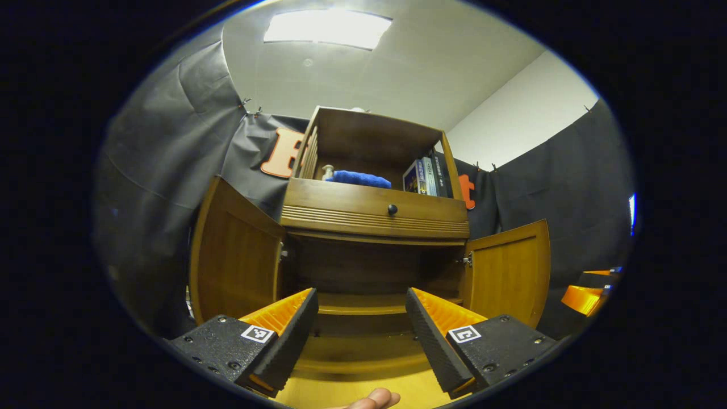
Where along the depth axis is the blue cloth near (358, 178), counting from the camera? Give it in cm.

~49.8cm

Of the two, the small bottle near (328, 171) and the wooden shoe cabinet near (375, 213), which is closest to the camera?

the wooden shoe cabinet

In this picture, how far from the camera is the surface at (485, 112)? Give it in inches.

~63.1in

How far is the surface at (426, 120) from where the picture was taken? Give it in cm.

~210.2cm

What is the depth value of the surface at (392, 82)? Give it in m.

~1.549m

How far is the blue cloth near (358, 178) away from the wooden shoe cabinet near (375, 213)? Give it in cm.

~12.9cm

